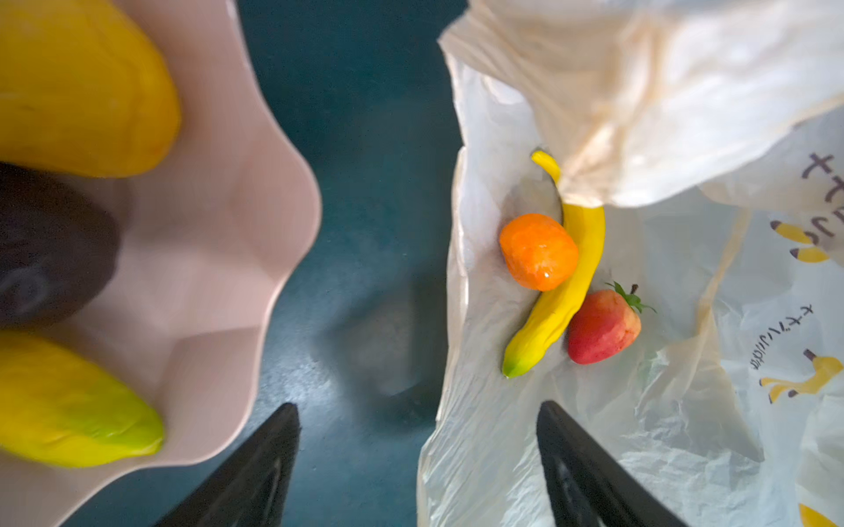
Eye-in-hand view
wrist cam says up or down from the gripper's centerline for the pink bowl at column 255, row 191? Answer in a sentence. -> For the jaws to point directly at the pink bowl, the camera frame direction is up.
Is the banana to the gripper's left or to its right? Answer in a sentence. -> Relative to the gripper, the banana is on the left.
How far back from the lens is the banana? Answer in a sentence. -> The camera's distance to the banana comes out to 11.1 cm.
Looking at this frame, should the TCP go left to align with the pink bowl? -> Yes.
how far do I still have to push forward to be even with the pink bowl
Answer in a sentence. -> Moving straight along its axis, the tool tip reaches the level of the pink bowl after 7.4 cm.
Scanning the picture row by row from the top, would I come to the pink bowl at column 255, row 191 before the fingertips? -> Yes.
